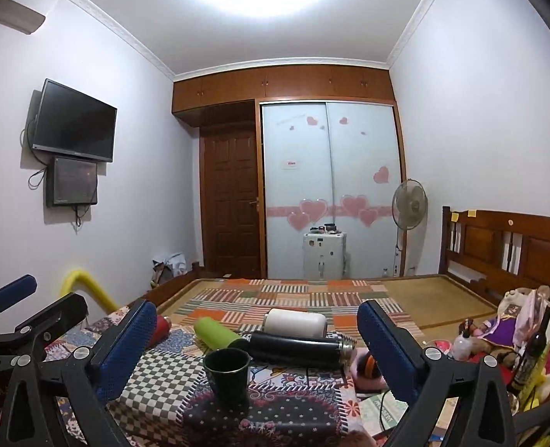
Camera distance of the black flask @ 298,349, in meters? Approx. 0.41 m
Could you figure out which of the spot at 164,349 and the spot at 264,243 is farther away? The spot at 264,243
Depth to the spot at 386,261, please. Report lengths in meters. Approx. 2.32 m
